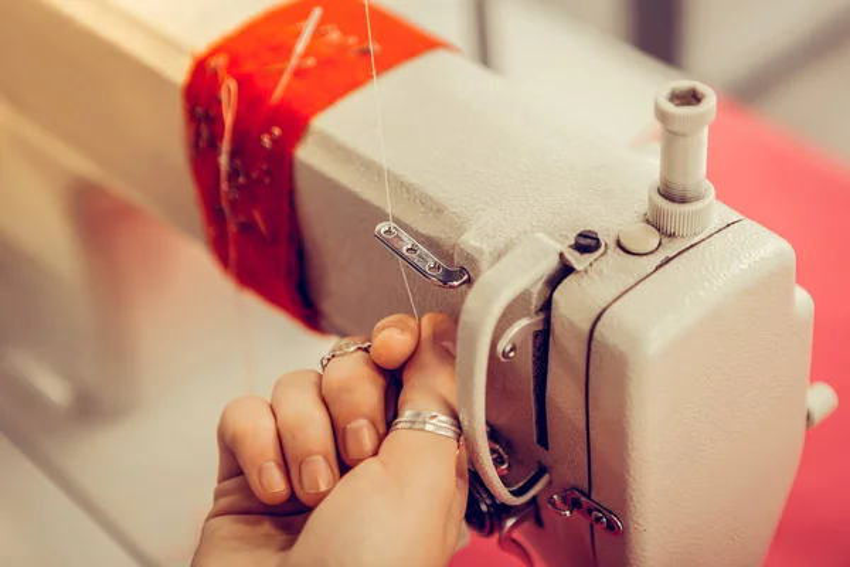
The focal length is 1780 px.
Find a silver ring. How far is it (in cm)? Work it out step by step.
Pixel: (428, 424)
Opposite edges: (395, 418), (461, 430)
Apparent span = √((461 - 395)² + (430 - 418)²) = 67 px
Actual span ≈ 1.9 cm
Depth = focal length · actual span / apparent span = 1780 · 1.9 / 67 = 50.5 cm
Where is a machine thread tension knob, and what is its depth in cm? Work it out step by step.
Pixel: (683, 160)
Opposite edges: (679, 236), (687, 81)
Apparent span = √((687 - 679)² + (236 - 81)²) = 155 px
Actual span ≈ 4.4 cm
Depth = focal length · actual span / apparent span = 1780 · 4.4 / 155 = 50.5 cm
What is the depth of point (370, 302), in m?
0.60
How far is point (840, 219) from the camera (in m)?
0.75
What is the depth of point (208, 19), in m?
0.66
